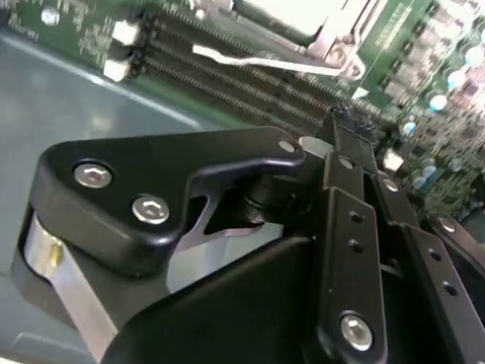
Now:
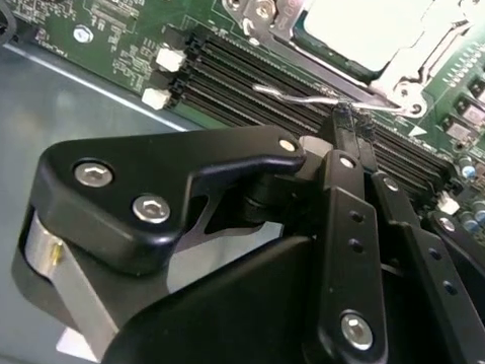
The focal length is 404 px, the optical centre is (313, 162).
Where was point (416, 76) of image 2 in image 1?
[349, 38]
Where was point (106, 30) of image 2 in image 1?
[71, 12]
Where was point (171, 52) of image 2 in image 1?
[126, 26]
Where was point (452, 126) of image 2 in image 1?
[388, 85]
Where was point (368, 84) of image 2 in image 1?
[306, 48]
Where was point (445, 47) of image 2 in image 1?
[370, 10]
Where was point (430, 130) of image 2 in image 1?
[372, 91]
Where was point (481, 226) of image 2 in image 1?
[432, 184]
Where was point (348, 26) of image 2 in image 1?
out of view
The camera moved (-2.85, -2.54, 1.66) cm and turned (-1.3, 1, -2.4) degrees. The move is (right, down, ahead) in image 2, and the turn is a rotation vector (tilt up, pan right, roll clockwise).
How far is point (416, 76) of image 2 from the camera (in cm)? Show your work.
Same point in image 1: (349, 38)
Lens distortion: small
Corrected for the turn = (349, 38) rotated by (1.3, -1, 2.4) degrees = (348, 30)
Disparity in x = 348 - 416 = -68 px
Pixels from centre = 348 - 313 = 35 px
Depth = (focal length * move right - pixels from centre * move ahead) / disparity = (404 * (-2.85) - 35 * 1.66) / (-68) = (-1151.4 - 58.1) / (-68) = -1209.5 / (-68) = 17.8 cm
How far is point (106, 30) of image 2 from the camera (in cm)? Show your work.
Same point in image 1: (71, 12)
Lens distortion: small
Corrected for the turn = (71, 12) rotated by (1.3, -1, 2.4) degrees = (66, -11)
Disparity in y = -11 - 30 = -41 px
Pixels from centre = -11 - 162 = -173 px
Depth = (focal length * move down - pixels from centre * move ahead) / disparity = (404 * (-2.54) - (-173) * 1.66) / (-41) = (-1026.16 - (-287.18)) / (-41) = -738.98 / (-41) = 18.0 cm
